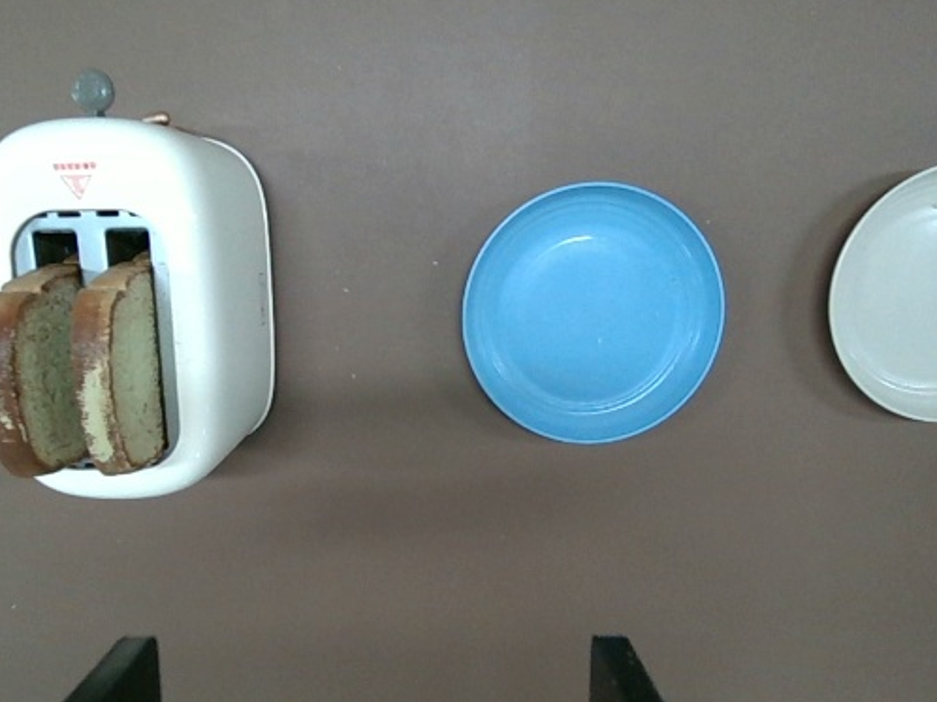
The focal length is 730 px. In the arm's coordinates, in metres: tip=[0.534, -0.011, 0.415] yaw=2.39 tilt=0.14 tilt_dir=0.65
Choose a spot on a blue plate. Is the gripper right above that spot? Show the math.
Blue plate: pixel (595, 287)
Where the gripper would land: (422, 332)
Offset right in the image ≈ 0.133 m
Offset up in the image ≈ 0.034 m
Image right, in the arm's axes = (cos(yaw), sin(yaw)) = (cos(2.39), sin(2.39)) = (-0.731, 0.683)
Image up, in the arm's axes = (-sin(yaw), cos(yaw)) = (-0.683, -0.731)
Move = offset right × image right + offset up × image up = 0.133 × (-0.731, 0.683) + 0.034 × (-0.683, -0.731) = (-0.120, 0.066) m
New position = tip + move = (0.534, -0.011) + (-0.120, 0.066) = (0.414, 0.055) m
Distance to move = √((-0.120)² + 0.066²) = 0.137 m
Lined up (within 0.02 m)? 0.137 ≥ 0.02, so no
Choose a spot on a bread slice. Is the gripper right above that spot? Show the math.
Bread slice: pixel (23, 320)
Where the gripper would land: (422, 332)
Offset right in the image ≈ -0.189 m
Offset up in the image ≈ 0.046 m
Image right, in the arm's axes = (cos(yaw), sin(yaw)) = (cos(2.39), sin(2.39)) = (-0.731, 0.683)
Image up, in the arm's axes = (-sin(yaw), cos(yaw)) = (-0.683, -0.731)
Move = offset right × image right + offset up × image up = -0.189 × (-0.731, 0.683) + 0.046 × (-0.683, -0.731) = (0.107, -0.163) m
New position = tip + move = (0.534, -0.011) + (0.107, -0.163) = (0.641, -0.174) m
Distance to move = √(0.107² + (-0.163)²) = 0.195 m
Lined up (within 0.02 m)? 0.195 ≥ 0.02, so no
